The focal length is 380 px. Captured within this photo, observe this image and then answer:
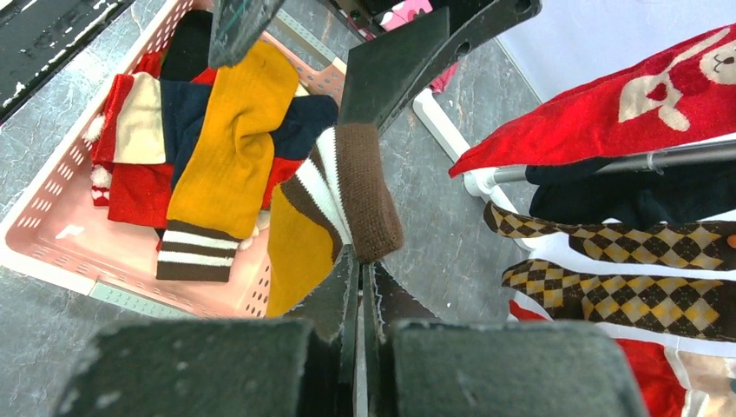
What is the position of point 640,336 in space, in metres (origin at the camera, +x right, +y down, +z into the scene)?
(0.295, 0.137, 0.401)

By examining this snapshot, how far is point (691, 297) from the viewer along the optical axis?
0.386 metres

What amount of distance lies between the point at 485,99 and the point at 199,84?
0.494 metres

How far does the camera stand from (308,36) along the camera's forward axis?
376 millimetres

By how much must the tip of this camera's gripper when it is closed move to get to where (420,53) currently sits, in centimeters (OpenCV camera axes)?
(2.8, -9.1, 2.9)

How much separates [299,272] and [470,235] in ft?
1.576

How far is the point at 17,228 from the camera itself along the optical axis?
0.261m

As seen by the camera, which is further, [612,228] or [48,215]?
[612,228]

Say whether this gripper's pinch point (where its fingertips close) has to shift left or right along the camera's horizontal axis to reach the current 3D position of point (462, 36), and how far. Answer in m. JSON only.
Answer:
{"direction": "right", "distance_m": 0.047}

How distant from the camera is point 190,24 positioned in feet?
1.190

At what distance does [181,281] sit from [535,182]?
1.476 feet

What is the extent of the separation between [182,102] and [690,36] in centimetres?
77.0

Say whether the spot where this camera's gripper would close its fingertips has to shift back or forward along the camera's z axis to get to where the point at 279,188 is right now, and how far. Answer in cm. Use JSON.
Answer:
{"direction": "forward", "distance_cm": 2.9}

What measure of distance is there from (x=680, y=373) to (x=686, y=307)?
68 mm

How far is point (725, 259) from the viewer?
37.7 centimetres

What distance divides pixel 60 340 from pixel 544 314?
1.795ft

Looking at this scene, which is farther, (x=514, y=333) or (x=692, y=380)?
(x=692, y=380)

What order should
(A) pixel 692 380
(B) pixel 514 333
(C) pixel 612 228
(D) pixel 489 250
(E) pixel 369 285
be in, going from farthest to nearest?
(D) pixel 489 250 > (C) pixel 612 228 > (A) pixel 692 380 > (E) pixel 369 285 > (B) pixel 514 333

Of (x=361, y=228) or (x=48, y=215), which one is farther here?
(x=48, y=215)

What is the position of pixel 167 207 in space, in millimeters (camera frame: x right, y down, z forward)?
(-185, -2, 347)

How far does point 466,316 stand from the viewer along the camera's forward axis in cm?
61.6

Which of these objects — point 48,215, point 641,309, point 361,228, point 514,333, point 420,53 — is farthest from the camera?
point 641,309

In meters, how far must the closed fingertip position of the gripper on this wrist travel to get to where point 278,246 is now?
0.068

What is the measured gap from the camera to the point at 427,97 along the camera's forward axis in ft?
1.816

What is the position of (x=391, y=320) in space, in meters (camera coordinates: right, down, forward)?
(0.005, 0.023, 0.077)

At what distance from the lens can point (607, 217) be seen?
1.566ft

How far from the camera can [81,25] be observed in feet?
1.116
